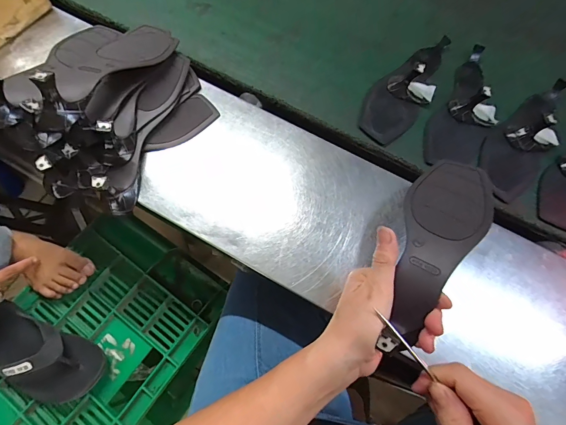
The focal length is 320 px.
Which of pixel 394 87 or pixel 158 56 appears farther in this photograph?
pixel 394 87

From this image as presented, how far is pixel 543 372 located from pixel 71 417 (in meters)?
0.638

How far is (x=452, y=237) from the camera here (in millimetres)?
290

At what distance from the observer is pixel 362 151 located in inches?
18.25

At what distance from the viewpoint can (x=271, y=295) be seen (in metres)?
0.465

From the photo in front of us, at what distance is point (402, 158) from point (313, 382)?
32.3cm

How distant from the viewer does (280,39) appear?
531 millimetres

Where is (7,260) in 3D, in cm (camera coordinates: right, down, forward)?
(-45.1, 7.9, 52.9)

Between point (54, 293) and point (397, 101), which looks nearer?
point (397, 101)

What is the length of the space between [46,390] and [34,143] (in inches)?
14.57

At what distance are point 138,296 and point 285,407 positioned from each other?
404 mm

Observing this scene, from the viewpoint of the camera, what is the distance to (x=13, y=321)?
0.513 m

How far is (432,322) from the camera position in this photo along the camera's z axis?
0.273m

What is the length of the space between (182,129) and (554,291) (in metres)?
0.495

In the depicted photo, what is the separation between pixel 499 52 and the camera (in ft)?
2.113

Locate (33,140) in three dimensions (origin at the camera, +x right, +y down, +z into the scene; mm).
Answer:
(-288, -83, 374)

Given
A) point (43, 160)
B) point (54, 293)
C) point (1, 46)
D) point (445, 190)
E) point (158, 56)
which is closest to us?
point (445, 190)

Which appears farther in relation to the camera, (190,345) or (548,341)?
(190,345)

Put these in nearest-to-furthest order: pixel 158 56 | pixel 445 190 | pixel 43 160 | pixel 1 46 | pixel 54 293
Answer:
1. pixel 445 190
2. pixel 43 160
3. pixel 158 56
4. pixel 1 46
5. pixel 54 293

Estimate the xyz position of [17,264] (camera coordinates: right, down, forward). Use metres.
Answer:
(-0.423, 0.083, 0.515)

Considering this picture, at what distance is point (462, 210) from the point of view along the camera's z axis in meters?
0.306

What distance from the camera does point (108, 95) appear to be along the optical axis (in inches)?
16.33

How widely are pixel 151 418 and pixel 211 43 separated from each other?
101.0 centimetres
